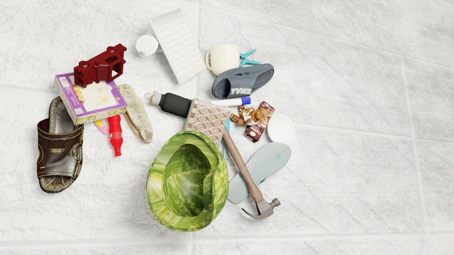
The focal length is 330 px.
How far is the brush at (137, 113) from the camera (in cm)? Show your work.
Edge pixels: (123, 83), (147, 143)
Real size across the line of sight ≈ 19.0 cm
Size in the image = √((147 - 123)² + (143 - 83)²) = 65 px
Distance from the camera = focal length × real size / size in the image = 330 × 19.0 / 65 = 96.5 cm
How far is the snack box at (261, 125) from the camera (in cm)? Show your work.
Edge pixels: (269, 105), (249, 139)
Real size across the line of sight ≈ 14.0 cm
Size in the image = √((269 - 249)² + (139 - 105)²) = 39 px
Distance from the camera = focal length × real size / size in the image = 330 × 14.0 / 39 = 118.5 cm
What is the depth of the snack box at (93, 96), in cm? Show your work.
Edge pixels: (60, 98), (124, 99)
Real size across the line of sight ≈ 17.5 cm
Size in the image = √((124 - 60)² + (99 - 98)²) = 64 px
Distance from the camera = focal length × real size / size in the image = 330 × 17.5 / 64 = 90.2 cm
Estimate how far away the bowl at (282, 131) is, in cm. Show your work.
Edge pixels: (281, 114), (281, 142)
Real size across the line of sight ≈ 9.9 cm
Size in the image = 142 - 114 = 28 px
Distance from the camera = focal length × real size / size in the image = 330 × 9.9 / 28 = 116.7 cm
